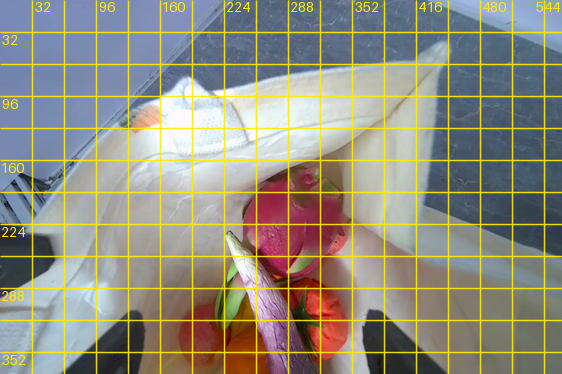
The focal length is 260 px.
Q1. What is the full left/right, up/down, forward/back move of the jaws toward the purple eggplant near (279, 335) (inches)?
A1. right by 1.0, down by 4.7, forward by 3.0

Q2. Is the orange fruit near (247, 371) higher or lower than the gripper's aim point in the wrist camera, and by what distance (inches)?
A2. down by 6.7

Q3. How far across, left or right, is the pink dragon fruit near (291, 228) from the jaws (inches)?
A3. right by 1.4

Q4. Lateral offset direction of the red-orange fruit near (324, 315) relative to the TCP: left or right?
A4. right

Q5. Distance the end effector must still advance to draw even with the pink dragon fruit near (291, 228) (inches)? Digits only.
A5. 4.8

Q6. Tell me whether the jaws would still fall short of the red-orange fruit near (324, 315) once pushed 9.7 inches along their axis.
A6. no

